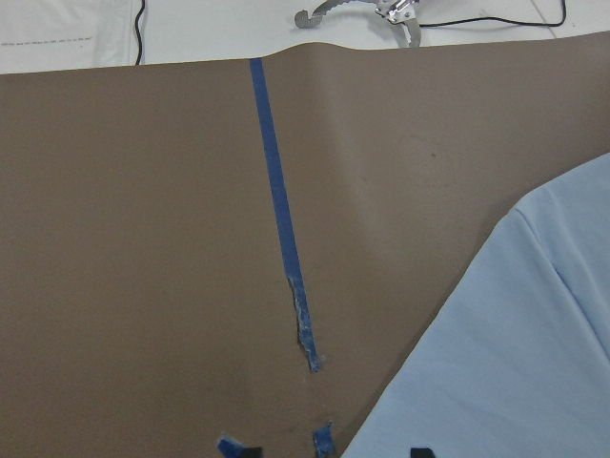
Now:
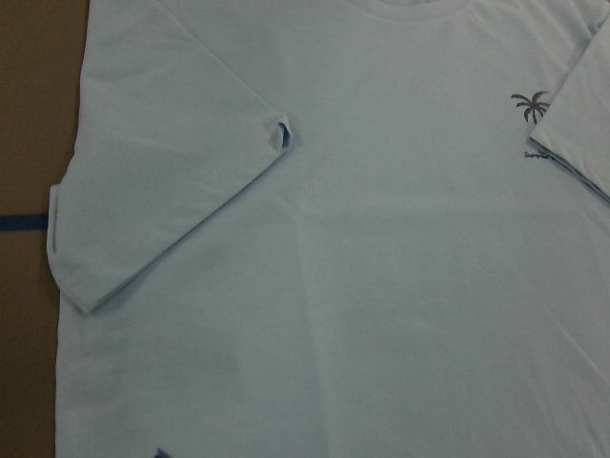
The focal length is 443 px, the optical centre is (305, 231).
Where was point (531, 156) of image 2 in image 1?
out of view
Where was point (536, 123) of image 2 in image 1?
out of view
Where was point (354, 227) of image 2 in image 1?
out of view
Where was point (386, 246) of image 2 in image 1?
out of view
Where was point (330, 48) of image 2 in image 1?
out of view
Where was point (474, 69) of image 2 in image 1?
out of view
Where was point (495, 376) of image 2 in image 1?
out of view
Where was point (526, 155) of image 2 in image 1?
out of view
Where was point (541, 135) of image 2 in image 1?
out of view
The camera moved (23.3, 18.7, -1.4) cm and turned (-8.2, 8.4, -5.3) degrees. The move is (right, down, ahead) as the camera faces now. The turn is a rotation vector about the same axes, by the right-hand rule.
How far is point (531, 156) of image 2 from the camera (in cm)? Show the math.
Same point in image 1: out of view, so can't triangulate
Estimated depth ≈ 36.5 cm
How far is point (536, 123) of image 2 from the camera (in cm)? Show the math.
Same point in image 1: out of view, so can't triangulate
Estimated depth ≈ 37.9 cm
